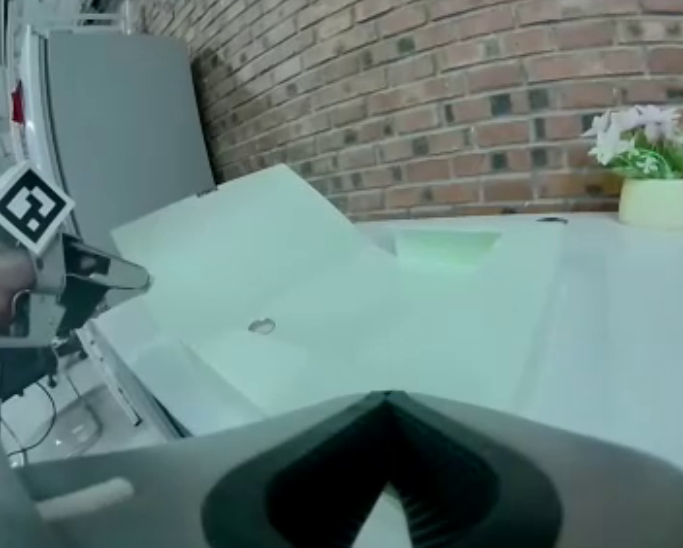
Give me the direct distance from the spot at (604, 218) to the spot at (577, 32). Use cm. Round it. Answer in JSON.
Answer:
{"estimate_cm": 36}
Quick one: depth of the spot at (604, 218), in cm? Round it. Answer in JSON.
Answer:
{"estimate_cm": 39}
Guess how far the spot at (577, 32) is from the lens. Use cm. Round it. Answer in JSON.
Answer:
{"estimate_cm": 33}
